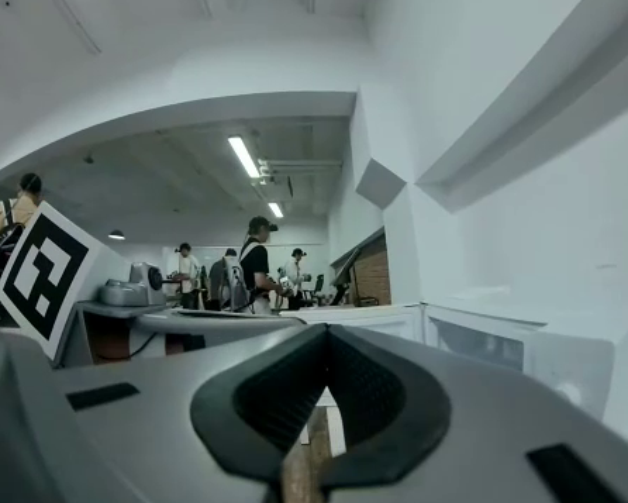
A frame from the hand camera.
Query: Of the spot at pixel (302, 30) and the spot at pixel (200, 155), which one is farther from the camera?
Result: The spot at pixel (200, 155).
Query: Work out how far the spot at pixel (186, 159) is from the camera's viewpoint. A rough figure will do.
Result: 3622mm.
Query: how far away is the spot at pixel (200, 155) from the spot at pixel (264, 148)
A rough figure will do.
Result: 1319mm.
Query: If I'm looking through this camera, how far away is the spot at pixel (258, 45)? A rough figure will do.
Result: 1104mm.
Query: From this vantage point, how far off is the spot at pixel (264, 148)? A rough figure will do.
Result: 3361mm.
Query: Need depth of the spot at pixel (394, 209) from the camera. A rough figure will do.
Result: 1071mm.
